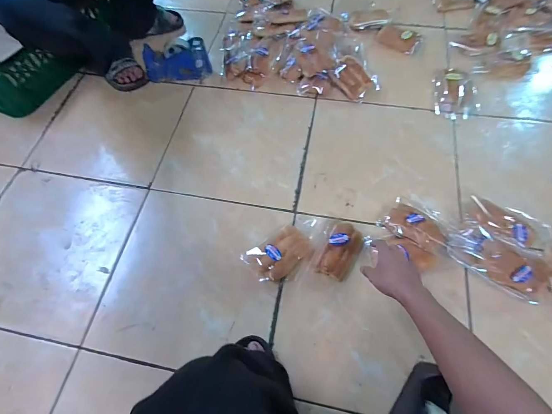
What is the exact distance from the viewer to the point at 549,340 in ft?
2.095

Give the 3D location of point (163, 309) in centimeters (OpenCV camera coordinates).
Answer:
(-25.2, 23.0, 68.8)

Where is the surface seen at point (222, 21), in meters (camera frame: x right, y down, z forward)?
(-0.210, -0.728, 1.208)

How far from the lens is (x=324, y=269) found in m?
0.707

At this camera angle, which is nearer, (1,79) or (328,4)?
(1,79)

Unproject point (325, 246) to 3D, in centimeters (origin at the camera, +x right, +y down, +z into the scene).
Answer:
(11.6, 9.4, 72.6)

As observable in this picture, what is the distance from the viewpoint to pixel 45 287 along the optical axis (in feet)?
2.387

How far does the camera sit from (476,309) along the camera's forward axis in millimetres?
670

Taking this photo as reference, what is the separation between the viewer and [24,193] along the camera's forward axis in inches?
33.69

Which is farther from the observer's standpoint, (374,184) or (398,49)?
(398,49)

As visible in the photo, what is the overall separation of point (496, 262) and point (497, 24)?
866 millimetres

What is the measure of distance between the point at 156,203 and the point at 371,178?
579 mm

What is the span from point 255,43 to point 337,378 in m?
0.989

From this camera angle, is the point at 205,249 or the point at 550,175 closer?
the point at 205,249

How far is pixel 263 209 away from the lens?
79.7 cm

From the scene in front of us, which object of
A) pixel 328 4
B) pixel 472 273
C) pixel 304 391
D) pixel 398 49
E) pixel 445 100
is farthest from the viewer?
pixel 328 4

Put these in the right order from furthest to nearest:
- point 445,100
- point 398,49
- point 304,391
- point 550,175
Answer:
point 398,49 > point 445,100 > point 550,175 > point 304,391

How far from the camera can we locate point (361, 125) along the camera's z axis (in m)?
0.909

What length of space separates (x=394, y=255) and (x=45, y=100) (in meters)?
1.223

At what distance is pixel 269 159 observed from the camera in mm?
879

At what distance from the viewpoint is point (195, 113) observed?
971mm

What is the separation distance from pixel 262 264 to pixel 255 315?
0.374ft

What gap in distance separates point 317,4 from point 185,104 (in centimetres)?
68.2
